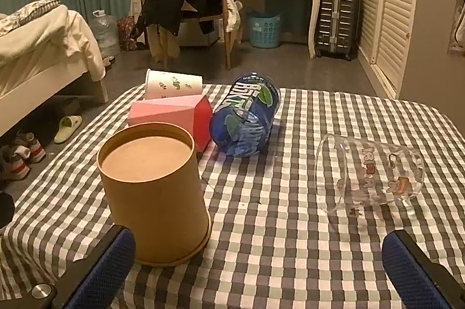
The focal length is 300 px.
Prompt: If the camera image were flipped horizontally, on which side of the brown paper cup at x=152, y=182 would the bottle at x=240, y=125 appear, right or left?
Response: left

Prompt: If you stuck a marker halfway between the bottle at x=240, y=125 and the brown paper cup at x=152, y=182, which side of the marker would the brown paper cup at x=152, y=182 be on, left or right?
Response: left

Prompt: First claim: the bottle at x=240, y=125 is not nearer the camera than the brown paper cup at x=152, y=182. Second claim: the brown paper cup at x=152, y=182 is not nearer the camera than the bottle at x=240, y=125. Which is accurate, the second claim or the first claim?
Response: the first claim

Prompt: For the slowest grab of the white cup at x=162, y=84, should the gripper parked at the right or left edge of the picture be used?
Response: right

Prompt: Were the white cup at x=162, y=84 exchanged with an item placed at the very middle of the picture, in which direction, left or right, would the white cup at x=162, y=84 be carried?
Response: right

